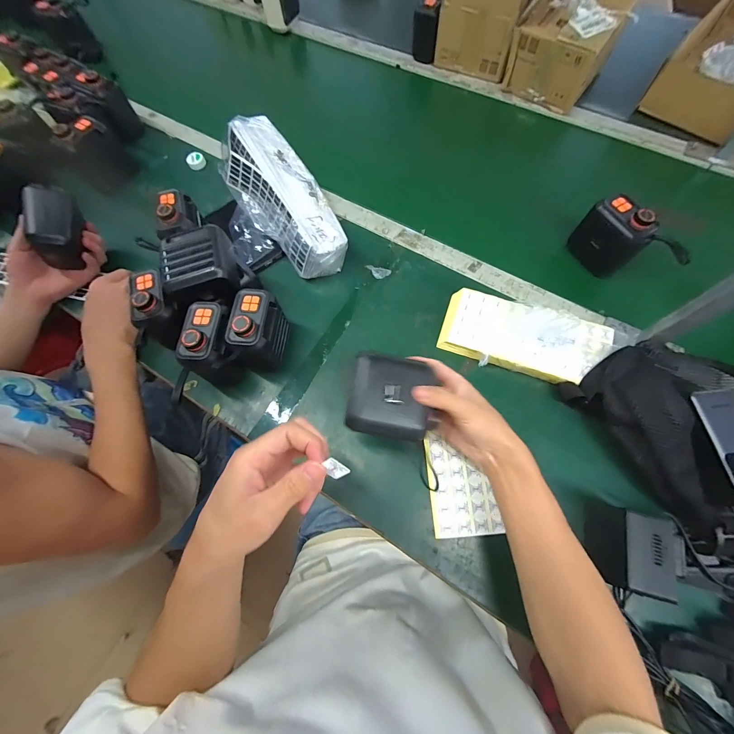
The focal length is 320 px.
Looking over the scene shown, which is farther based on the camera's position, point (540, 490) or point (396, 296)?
point (396, 296)

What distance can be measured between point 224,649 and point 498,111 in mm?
995

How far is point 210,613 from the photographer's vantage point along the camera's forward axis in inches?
10.59

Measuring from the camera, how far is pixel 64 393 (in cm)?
52.3

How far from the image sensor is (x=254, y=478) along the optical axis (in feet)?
0.76

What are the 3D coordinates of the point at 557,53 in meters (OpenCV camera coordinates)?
(0.343, -0.565, 0.568)

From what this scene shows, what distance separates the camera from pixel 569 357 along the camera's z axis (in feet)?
1.39

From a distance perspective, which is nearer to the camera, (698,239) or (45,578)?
(45,578)

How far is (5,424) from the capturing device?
33.6 centimetres

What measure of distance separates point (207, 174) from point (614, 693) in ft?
2.96

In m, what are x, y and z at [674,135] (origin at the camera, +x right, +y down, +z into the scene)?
(0.583, -0.439, 0.597)

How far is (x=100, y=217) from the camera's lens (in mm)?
580

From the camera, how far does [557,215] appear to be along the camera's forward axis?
690mm

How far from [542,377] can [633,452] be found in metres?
0.13

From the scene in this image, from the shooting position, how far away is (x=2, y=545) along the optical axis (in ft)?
0.92

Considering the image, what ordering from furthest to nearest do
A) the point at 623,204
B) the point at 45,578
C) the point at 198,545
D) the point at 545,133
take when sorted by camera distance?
the point at 545,133 → the point at 623,204 → the point at 45,578 → the point at 198,545

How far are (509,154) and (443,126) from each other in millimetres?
169

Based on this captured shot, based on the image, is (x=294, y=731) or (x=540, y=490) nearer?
(x=294, y=731)

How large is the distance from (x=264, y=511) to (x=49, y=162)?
0.73 metres

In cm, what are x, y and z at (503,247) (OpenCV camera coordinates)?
(33.1, -29.0, 76.4)

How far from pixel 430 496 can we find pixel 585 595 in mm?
170

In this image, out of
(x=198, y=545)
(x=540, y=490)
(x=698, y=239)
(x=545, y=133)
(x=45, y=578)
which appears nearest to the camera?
(x=198, y=545)

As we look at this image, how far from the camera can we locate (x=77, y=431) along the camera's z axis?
0.42 meters
